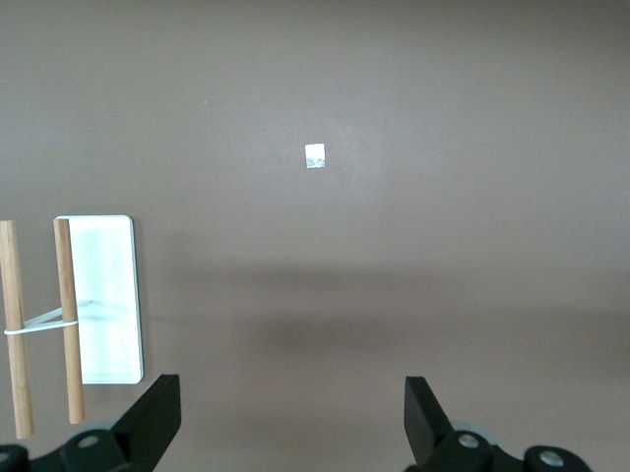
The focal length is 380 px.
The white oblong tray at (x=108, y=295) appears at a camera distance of 21.0 inches.
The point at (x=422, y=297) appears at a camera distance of 20.8 inches.
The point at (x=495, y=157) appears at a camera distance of 19.8 inches.
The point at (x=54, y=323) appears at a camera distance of 16.9 inches.
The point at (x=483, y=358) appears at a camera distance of 21.0 inches.
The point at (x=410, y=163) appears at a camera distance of 20.0 inches.
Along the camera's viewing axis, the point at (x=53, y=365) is 21.8 inches out.
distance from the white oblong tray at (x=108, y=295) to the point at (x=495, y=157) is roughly 22.2 inches
